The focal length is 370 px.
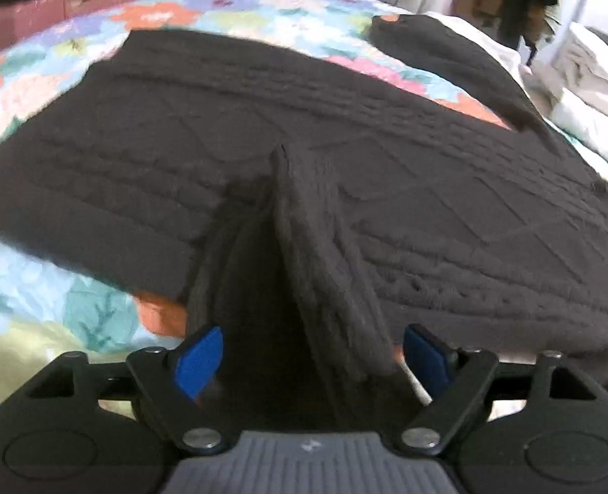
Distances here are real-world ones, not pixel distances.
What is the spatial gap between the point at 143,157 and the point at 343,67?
265 mm

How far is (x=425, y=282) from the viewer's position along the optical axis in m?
0.245

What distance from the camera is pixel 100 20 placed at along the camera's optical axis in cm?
49.4

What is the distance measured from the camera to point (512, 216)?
31.3 centimetres

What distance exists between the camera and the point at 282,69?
392 mm

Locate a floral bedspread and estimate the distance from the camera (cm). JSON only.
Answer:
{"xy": [6, 260], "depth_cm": 20.8}

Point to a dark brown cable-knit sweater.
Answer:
[404,160]

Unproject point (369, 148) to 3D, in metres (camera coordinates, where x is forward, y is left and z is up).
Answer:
(0.330, -0.060, 0.090)

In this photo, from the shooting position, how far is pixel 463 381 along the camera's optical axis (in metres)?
0.078

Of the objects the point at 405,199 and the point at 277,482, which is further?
the point at 405,199

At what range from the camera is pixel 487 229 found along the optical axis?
0.969ft

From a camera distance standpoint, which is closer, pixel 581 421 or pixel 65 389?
pixel 581 421

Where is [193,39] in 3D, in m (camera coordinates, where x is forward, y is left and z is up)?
(0.413, 0.143, 0.268)

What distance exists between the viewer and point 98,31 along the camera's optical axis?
0.466m

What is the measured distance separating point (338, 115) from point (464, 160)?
0.136 meters

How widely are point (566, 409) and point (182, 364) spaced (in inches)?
3.71

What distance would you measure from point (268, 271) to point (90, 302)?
11.7 centimetres

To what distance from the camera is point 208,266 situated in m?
0.218

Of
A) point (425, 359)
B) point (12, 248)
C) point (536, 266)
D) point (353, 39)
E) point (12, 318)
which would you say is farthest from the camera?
point (353, 39)
